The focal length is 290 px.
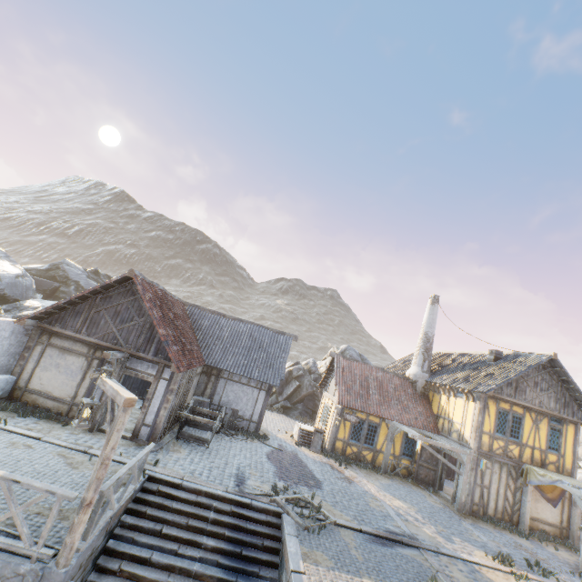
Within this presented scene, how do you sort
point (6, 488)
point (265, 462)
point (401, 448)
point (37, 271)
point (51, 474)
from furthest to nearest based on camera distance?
point (37, 271) > point (401, 448) > point (265, 462) > point (51, 474) > point (6, 488)

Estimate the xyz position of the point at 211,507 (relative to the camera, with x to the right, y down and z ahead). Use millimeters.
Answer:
(-2401, 6545, 8781)

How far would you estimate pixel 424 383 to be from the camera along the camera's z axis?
19781mm

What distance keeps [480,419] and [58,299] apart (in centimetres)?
3295

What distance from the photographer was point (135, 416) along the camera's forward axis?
44.5 feet

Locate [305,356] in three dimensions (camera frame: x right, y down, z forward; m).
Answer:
(3.53, 16.30, 72.94)

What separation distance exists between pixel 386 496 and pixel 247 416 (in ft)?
25.9

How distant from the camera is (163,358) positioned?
11297 mm

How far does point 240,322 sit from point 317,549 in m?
12.7

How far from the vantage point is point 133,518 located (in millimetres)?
7980

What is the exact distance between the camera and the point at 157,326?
1091cm

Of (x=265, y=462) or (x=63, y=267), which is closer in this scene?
(x=265, y=462)

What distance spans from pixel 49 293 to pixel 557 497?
38.0 meters

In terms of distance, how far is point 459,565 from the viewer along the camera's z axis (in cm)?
939

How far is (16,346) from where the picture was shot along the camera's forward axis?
434 inches

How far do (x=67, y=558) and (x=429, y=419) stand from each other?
60.2ft

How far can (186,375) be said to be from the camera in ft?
41.4

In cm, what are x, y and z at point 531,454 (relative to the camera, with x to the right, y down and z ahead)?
(1255, 852, 1519)

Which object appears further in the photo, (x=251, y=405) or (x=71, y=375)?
(x=251, y=405)

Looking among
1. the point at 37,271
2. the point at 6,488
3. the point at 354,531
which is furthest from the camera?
the point at 37,271

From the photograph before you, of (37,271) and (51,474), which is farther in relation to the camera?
(37,271)

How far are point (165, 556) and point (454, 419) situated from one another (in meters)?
15.7

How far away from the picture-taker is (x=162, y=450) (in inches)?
430
